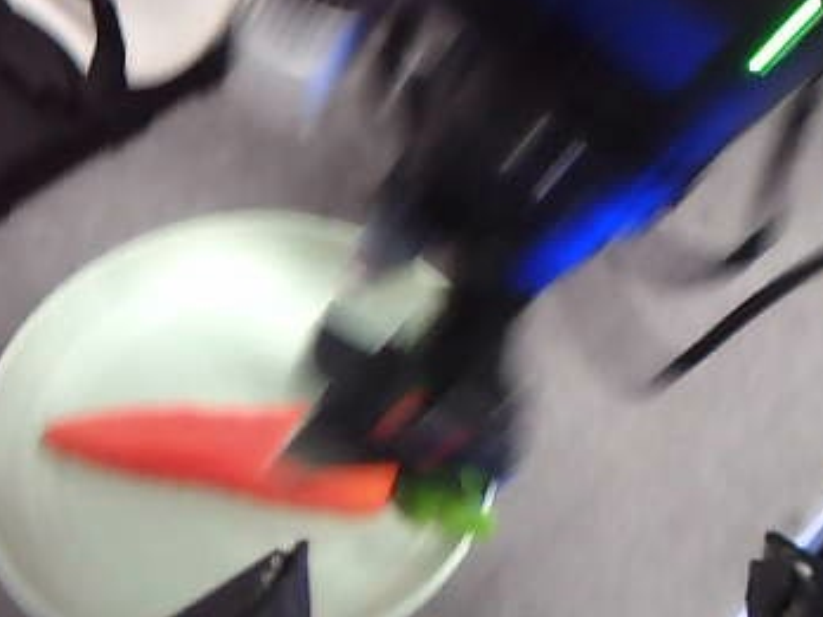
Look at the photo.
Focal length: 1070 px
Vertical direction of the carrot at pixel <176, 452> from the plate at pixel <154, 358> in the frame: down
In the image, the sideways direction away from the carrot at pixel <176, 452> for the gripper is right.
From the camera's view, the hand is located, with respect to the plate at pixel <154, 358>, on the right.
